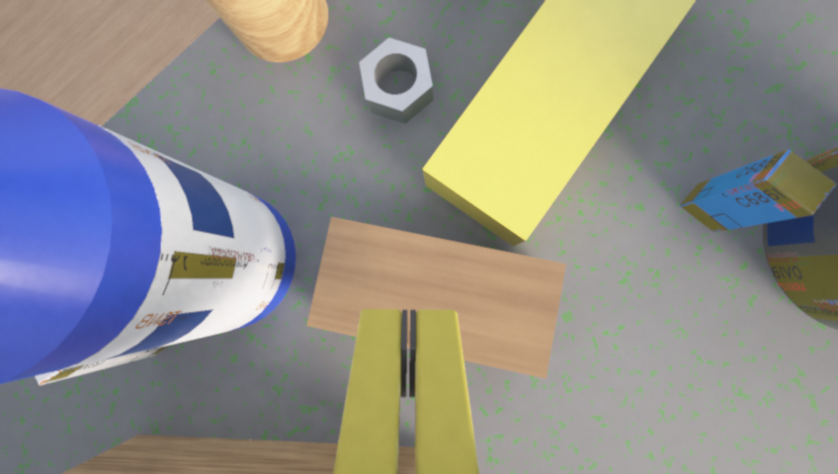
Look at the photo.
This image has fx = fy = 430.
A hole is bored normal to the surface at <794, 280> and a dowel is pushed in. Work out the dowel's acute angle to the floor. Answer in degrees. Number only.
3
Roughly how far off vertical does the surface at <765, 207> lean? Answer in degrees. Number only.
0
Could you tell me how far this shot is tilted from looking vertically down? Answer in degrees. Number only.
7
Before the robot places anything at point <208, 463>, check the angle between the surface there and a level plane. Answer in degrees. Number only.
90
